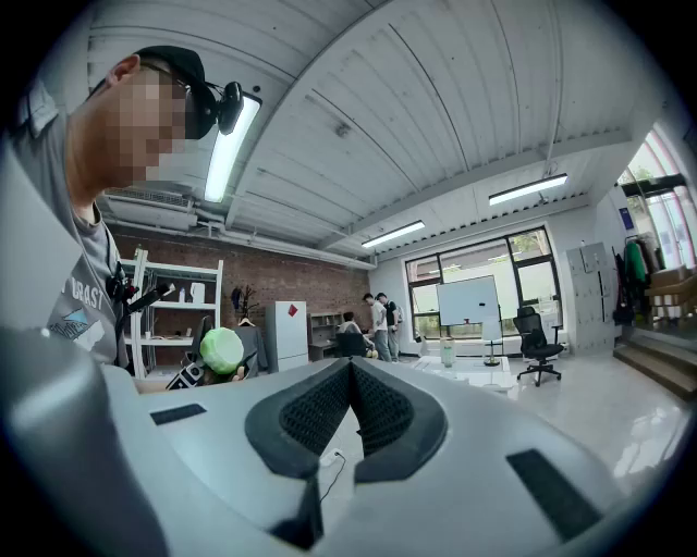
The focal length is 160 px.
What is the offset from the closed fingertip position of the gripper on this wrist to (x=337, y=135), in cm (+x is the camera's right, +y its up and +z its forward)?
(-11.2, 136.6, 112.9)

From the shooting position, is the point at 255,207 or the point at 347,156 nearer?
the point at 347,156

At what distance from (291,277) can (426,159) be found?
2.895 m

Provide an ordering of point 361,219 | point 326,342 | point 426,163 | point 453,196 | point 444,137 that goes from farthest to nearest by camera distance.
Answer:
point 326,342, point 361,219, point 453,196, point 426,163, point 444,137

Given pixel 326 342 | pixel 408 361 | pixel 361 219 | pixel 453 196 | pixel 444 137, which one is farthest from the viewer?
pixel 408 361

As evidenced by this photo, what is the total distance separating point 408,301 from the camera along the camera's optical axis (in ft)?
13.634

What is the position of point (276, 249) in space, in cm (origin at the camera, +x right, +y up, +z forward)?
(-128.5, 48.2, 269.6)

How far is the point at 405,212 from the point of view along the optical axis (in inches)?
89.49

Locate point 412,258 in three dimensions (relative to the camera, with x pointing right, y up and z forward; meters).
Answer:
(1.666, 0.507, 4.218)

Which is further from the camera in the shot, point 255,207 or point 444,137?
point 255,207

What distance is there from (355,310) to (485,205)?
12.072ft

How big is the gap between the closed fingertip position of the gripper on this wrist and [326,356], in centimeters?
333.6

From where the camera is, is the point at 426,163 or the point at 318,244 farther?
the point at 318,244

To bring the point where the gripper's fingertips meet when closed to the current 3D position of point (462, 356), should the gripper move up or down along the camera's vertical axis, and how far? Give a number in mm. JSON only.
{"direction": "down", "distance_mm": 782}

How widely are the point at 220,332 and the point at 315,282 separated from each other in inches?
128.81

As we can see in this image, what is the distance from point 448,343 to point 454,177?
196.9cm

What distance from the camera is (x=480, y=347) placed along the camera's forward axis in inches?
51.30

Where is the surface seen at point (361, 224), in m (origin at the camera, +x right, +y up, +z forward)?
(0.192, 0.914, 2.764)

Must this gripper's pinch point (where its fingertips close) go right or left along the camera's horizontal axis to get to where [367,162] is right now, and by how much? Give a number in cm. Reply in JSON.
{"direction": "right", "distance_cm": 20.0}

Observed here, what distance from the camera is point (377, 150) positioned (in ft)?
4.666

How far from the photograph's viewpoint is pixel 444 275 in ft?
12.220

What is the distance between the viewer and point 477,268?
125.90 inches

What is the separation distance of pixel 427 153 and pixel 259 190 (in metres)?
2.055

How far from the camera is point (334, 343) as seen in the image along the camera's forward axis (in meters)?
3.093

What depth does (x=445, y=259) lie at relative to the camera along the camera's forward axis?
12.256ft

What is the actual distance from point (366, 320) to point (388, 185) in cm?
351.3

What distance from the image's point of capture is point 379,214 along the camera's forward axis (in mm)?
2503
